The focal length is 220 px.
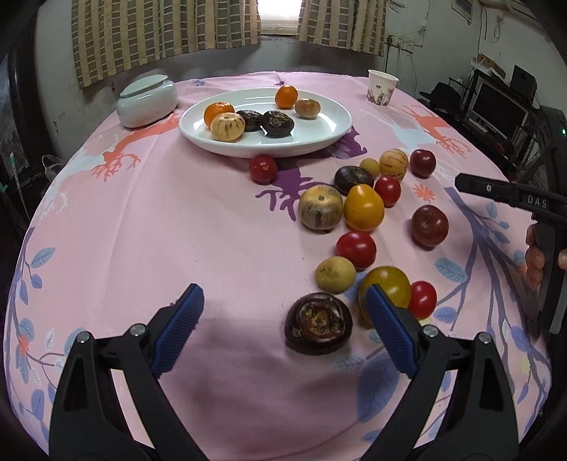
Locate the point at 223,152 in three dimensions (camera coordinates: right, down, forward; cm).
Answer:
(-6.6, -8.0, 22.4)

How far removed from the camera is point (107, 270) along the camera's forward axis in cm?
14.7

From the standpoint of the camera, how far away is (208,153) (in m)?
0.26

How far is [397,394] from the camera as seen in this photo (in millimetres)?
98

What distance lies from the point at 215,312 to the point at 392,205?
20.0 cm

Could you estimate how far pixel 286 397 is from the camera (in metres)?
0.10

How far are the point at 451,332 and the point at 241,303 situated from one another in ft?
0.57

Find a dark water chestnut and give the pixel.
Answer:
(318, 323)

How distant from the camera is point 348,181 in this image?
0.21 meters

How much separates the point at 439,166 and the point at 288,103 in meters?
0.28

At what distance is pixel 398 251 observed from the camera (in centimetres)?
17.8

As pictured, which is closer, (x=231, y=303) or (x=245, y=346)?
(x=245, y=346)

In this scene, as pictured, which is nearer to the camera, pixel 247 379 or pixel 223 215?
pixel 247 379

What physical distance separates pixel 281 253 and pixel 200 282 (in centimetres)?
6.9

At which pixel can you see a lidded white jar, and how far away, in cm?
(147, 101), 30.0 cm

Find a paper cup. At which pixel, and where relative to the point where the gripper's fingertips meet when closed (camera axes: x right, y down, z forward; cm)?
[381,88], offset (21.4, -33.2, 24.0)

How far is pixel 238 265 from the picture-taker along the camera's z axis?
0.17m

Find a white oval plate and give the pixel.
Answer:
(319, 137)

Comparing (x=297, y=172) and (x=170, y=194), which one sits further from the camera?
(x=297, y=172)

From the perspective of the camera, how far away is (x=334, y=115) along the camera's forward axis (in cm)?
31.5

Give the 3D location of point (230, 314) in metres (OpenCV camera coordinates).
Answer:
(-0.037, 0.062, 0.139)
